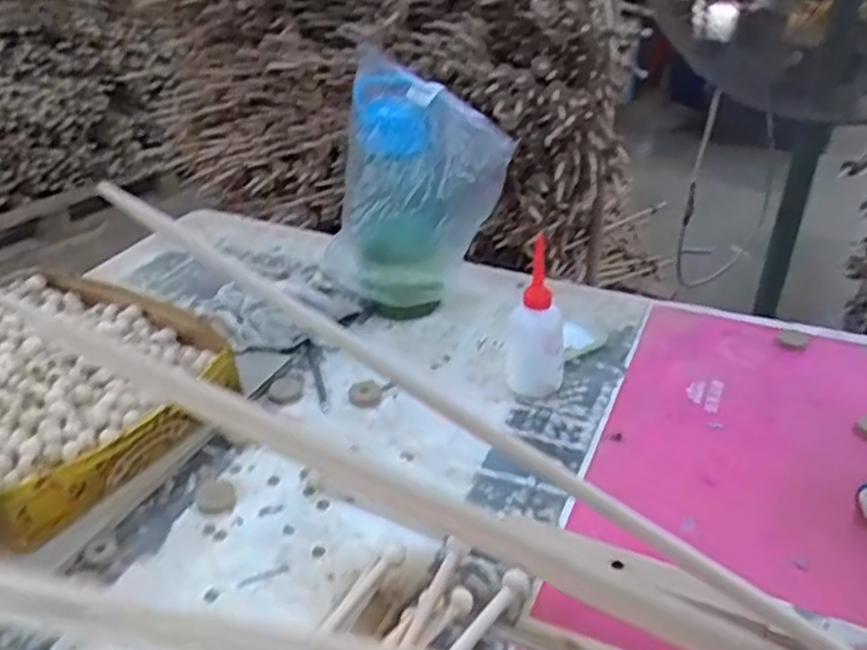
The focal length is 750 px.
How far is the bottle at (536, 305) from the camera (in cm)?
78.3
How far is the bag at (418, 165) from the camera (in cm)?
86.1
